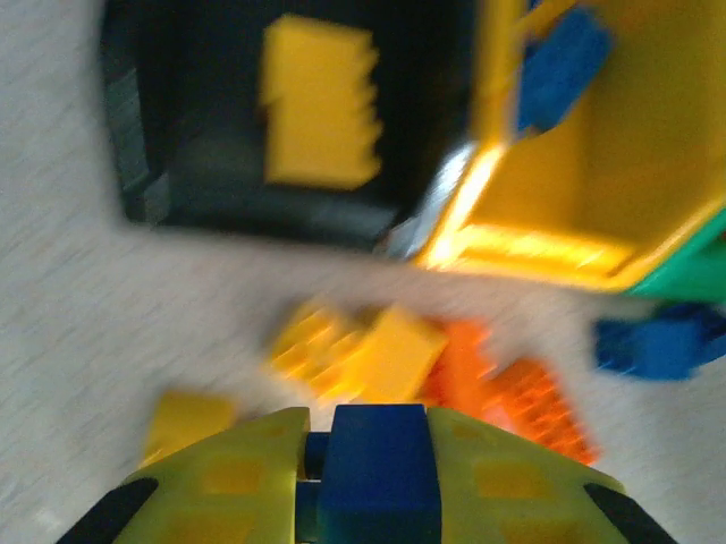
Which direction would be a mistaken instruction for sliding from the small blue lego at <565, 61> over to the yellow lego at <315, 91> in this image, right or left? right
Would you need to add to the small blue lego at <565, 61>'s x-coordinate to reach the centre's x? no
